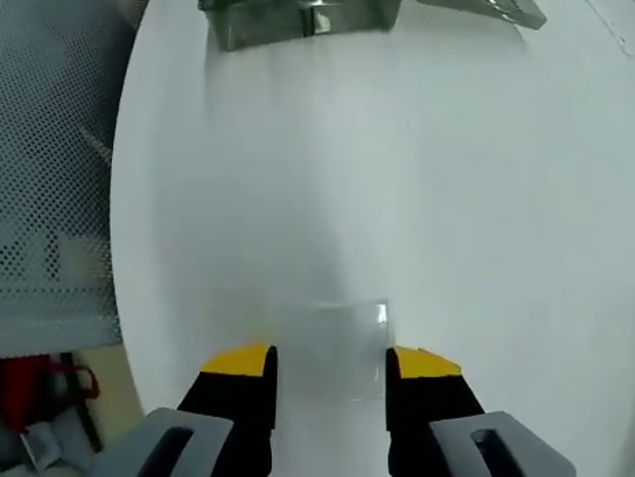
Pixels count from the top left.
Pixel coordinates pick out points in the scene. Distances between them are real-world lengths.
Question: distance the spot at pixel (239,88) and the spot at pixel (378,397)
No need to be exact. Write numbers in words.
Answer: eighteen centimetres

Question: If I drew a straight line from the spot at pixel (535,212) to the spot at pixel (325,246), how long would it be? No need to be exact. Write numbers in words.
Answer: twelve centimetres

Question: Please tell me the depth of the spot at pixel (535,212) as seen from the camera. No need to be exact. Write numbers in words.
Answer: thirteen centimetres

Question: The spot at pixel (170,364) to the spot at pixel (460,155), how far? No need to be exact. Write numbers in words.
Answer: nineteen centimetres

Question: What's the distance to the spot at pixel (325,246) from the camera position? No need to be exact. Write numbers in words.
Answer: thirteen centimetres

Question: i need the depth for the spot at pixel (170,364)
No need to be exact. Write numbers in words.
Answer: thirteen centimetres

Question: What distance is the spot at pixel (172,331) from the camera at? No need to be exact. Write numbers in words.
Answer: thirteen centimetres

